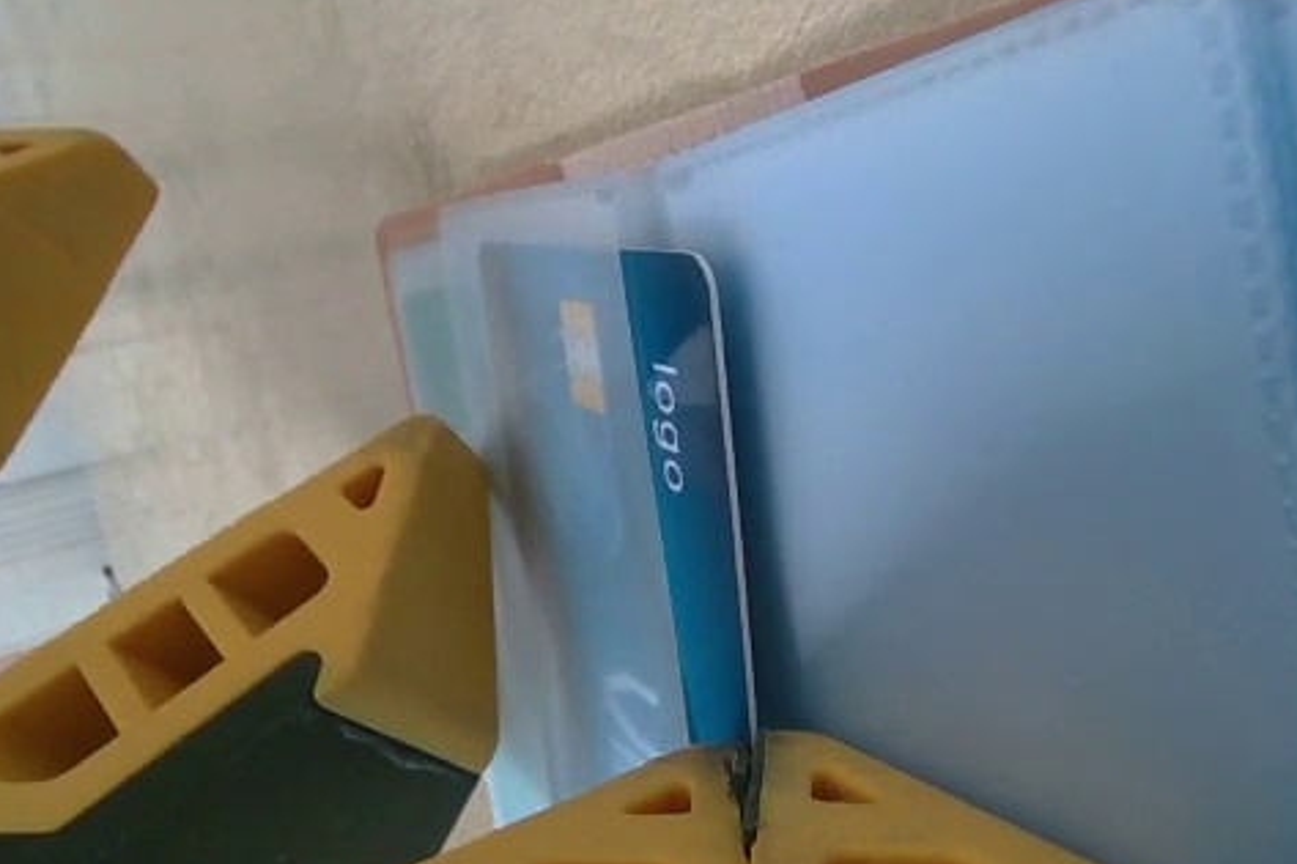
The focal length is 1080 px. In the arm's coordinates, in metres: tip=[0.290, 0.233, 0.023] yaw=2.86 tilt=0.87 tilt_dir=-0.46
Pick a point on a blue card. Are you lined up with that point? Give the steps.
Blue card: at (689, 522)
Spot straight below the gripper: (876, 725)
Offset right in the image ≈ -0.012 m
Offset up in the image ≈ 0.021 m
Image right, in the arm's axes = (cos(yaw), sin(yaw)) = (cos(2.86), sin(2.86)) = (-0.961, 0.278)
Image up, in the arm's axes = (-sin(yaw), cos(yaw)) = (-0.278, -0.961)
Move = offset right × image right + offset up × image up = -0.012 × (-0.961, 0.278) + 0.021 × (-0.278, -0.961) = (0.006, -0.024) m
New position = tip + move = (0.290, 0.233) + (0.006, -0.024) = (0.296, 0.209) m
Length of the move = √(0.006² + (-0.024)²) = 0.025 m
Lined up (within 0.02 m)? 0.025 ≥ 0.02, so no
